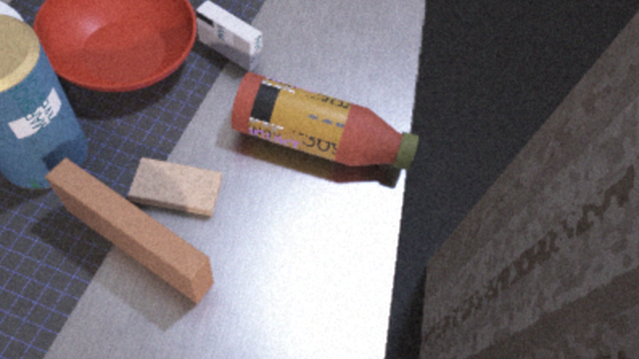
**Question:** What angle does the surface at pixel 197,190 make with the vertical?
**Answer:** 90 degrees.

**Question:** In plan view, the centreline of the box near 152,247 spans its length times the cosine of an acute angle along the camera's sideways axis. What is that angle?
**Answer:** 33 degrees.

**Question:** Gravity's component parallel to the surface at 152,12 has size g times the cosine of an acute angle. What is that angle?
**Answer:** 52 degrees.

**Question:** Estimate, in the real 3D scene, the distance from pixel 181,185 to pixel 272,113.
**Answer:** 9 cm.

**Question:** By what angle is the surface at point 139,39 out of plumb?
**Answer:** 90 degrees.

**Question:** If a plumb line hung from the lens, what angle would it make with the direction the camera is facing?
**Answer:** 30 degrees.

